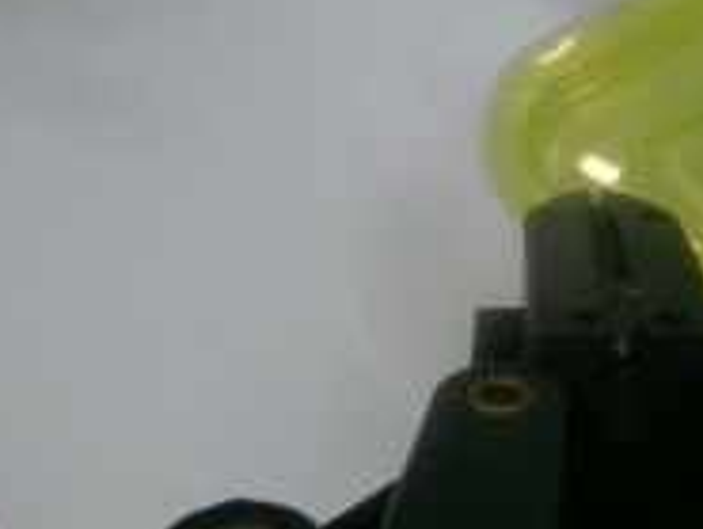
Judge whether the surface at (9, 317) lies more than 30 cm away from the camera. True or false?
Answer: False
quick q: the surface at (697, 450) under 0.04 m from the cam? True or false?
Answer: False
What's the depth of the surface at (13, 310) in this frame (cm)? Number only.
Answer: 19.6
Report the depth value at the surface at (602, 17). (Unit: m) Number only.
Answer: 0.200
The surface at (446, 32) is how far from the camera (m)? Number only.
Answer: 0.209
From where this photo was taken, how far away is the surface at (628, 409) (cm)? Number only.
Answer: 7.6
